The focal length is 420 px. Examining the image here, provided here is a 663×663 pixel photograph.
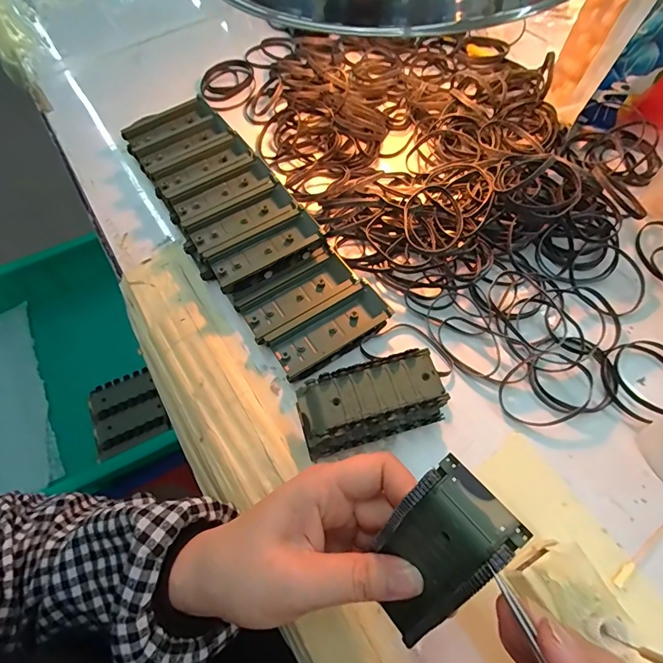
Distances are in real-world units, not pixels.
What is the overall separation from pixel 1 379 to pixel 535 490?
0.686 metres

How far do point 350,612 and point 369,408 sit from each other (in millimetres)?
123

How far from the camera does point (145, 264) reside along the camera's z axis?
1.302 ft

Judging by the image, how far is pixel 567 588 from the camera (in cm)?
22.4

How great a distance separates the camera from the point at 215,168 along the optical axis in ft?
1.358

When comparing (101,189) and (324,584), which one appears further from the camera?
(101,189)

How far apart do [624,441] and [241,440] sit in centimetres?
27.2

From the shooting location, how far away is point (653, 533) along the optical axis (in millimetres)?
265

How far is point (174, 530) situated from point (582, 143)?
50.8 cm

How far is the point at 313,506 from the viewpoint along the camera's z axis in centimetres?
20.8

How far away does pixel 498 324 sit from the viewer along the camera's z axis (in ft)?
1.097

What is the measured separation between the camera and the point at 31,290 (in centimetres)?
62.6

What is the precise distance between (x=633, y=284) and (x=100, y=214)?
1.670 ft

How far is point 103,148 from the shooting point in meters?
0.490

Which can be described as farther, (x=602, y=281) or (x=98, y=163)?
(x=98, y=163)

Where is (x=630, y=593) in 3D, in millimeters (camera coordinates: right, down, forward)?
(178, 156, 249)

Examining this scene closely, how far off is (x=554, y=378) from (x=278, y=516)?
231mm

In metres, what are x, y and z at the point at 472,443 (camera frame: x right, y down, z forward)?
(0.101, 0.080, 0.298)

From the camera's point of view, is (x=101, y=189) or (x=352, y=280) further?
(x=101, y=189)

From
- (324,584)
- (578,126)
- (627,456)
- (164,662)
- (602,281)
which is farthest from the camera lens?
(578,126)

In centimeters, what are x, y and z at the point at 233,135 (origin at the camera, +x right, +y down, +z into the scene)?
(-10.0, -20.1, 42.7)

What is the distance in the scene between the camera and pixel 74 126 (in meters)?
0.515

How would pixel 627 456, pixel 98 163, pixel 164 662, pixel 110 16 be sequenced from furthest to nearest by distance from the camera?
pixel 110 16 → pixel 98 163 → pixel 627 456 → pixel 164 662
